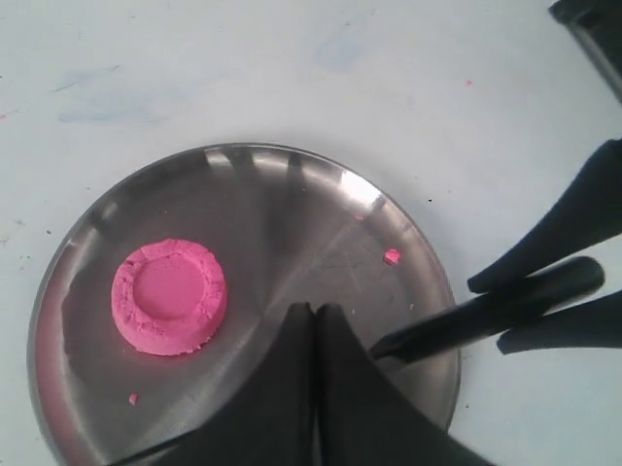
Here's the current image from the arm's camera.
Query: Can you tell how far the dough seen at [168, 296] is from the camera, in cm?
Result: 28.1 centimetres
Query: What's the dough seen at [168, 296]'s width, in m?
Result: 0.065 metres
